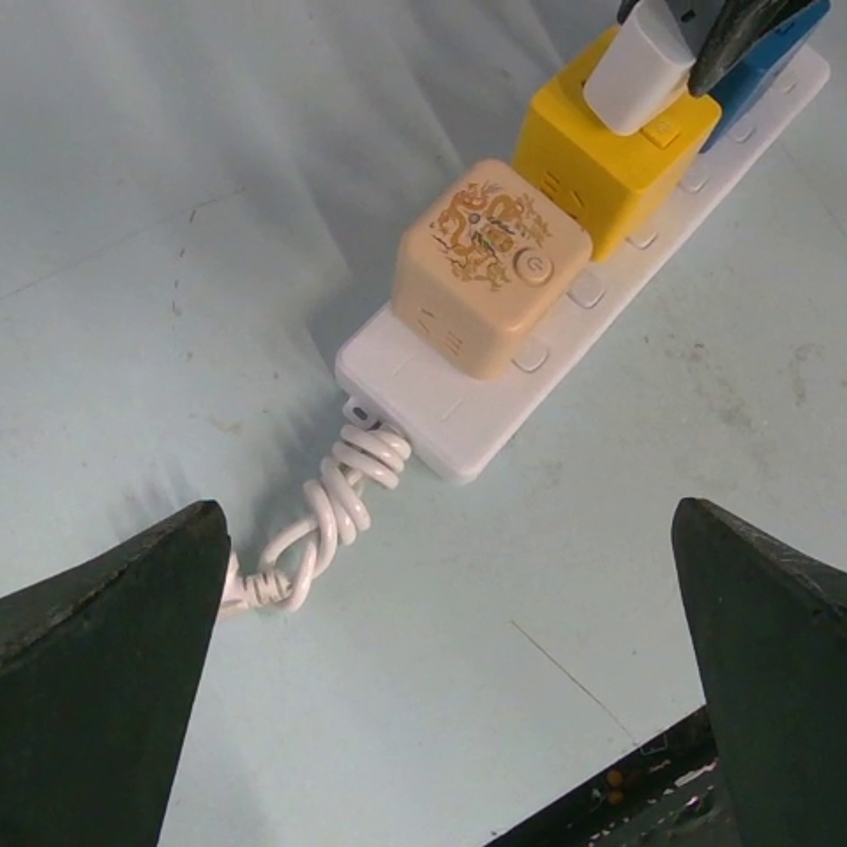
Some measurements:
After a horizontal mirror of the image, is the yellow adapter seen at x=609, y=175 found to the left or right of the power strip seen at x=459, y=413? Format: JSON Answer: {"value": "left"}
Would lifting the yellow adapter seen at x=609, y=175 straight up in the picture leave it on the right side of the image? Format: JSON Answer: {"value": "yes"}
